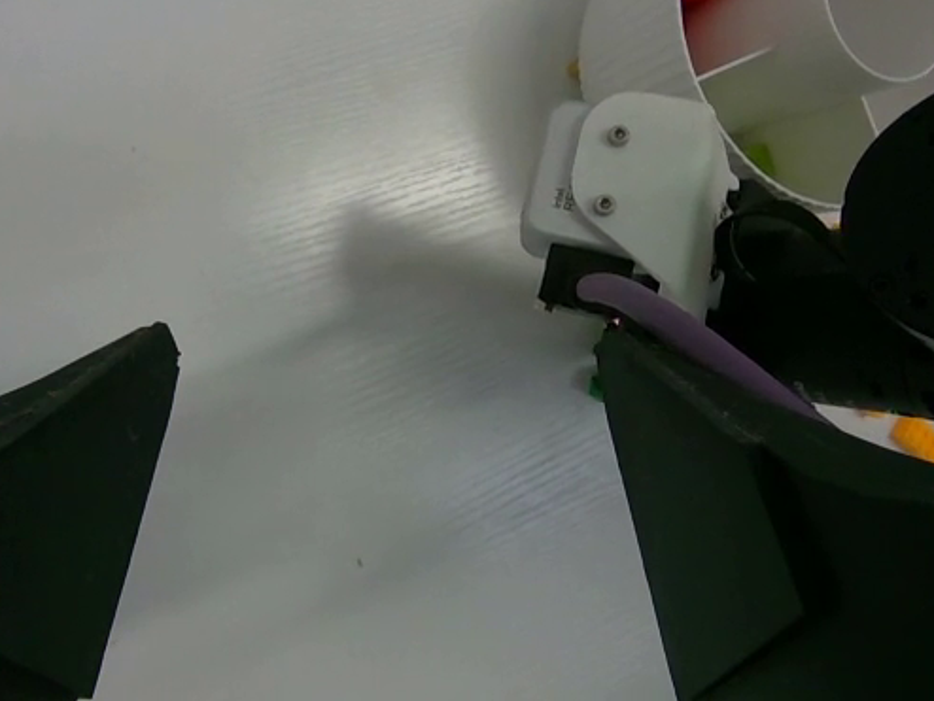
Q: For the small orange brick at pixel (916, 439), what's the left/right correction for the gripper? Measure in centimeters. Digits only. Count right as positive.
A: +28.2
Q: What is the projected distance from the fingertips to the small orange brick at pixel (916, 439) along the approach direction? Measure in centimeters. Digits only.
A: 9.7
